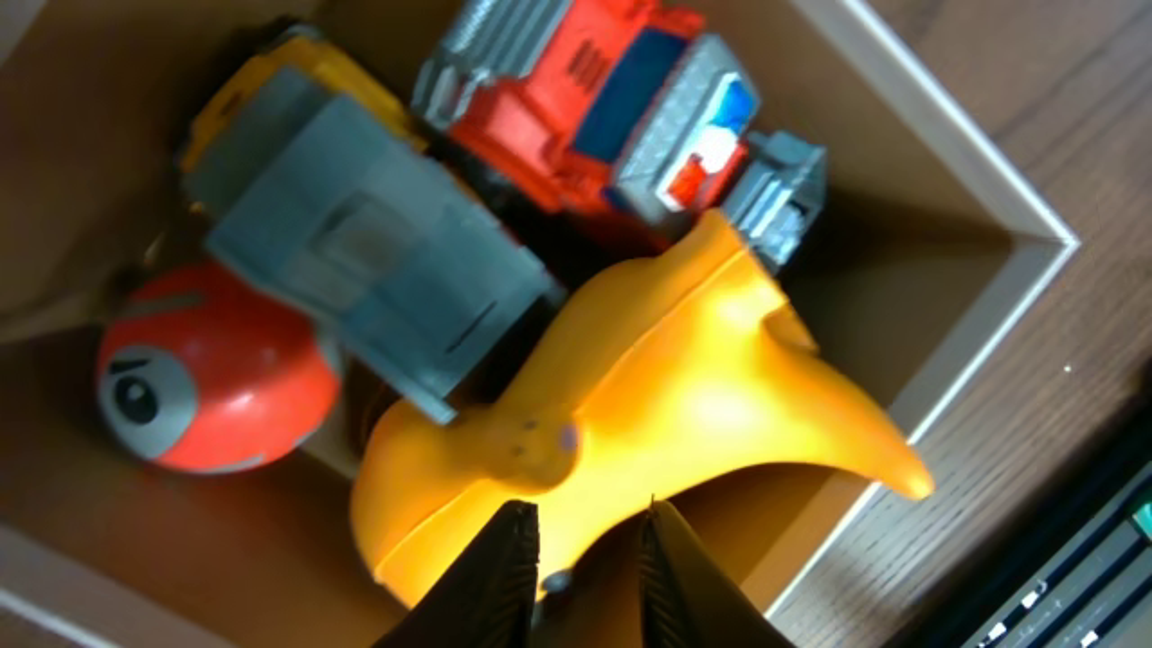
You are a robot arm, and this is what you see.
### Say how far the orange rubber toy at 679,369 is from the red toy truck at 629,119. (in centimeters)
5.6 cm.

